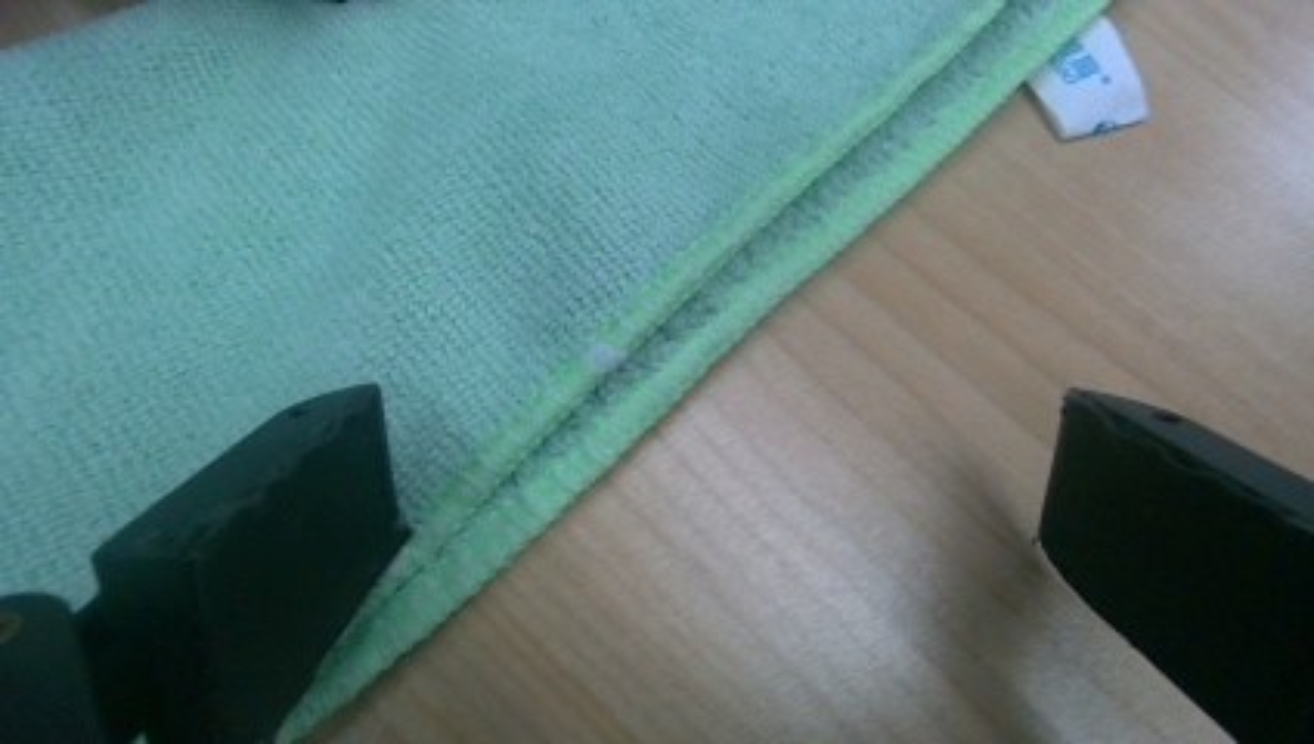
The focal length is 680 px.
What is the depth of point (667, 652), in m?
0.09
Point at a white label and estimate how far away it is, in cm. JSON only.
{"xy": [1089, 82], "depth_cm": 13.7}
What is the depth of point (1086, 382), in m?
0.11
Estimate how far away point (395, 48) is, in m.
0.13
